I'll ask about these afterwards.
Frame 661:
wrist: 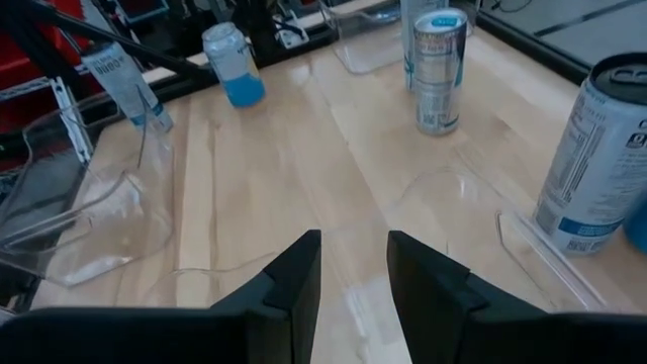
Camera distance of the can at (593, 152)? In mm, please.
206 mm
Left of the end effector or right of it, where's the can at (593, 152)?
right
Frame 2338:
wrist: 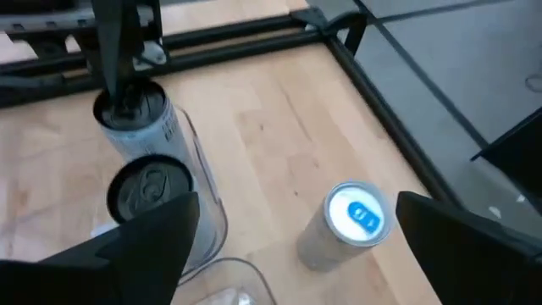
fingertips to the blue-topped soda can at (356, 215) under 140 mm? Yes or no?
yes
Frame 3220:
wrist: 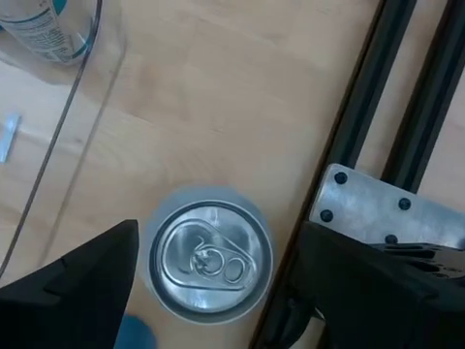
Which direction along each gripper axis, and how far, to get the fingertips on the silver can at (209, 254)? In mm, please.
left 3 mm / down 24 mm / forward 20 mm
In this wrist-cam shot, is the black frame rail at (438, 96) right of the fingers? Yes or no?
yes
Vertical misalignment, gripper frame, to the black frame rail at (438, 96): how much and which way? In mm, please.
up 28 mm
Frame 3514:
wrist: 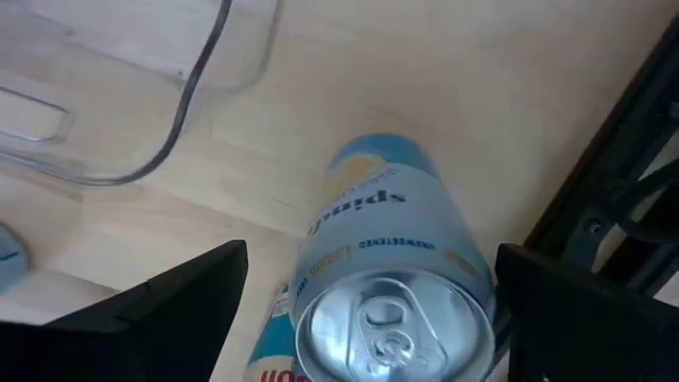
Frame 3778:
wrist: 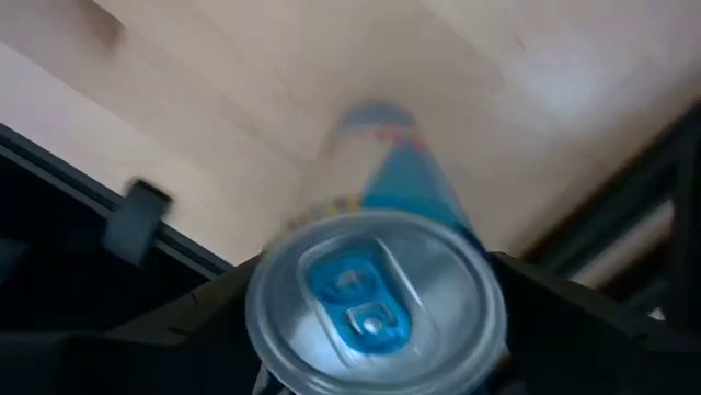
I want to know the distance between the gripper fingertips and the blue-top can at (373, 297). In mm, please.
22 mm
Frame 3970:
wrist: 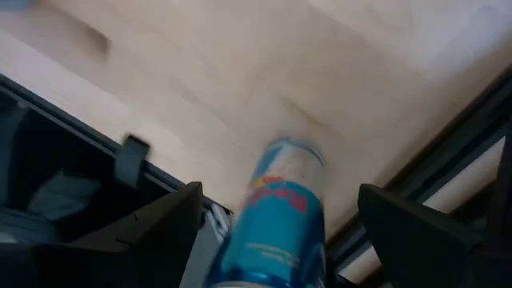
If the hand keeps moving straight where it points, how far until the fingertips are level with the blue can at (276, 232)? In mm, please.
12 mm
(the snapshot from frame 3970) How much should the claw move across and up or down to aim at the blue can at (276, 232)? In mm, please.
left 1 mm / down 32 mm
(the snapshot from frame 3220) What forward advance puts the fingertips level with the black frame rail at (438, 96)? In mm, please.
163 mm
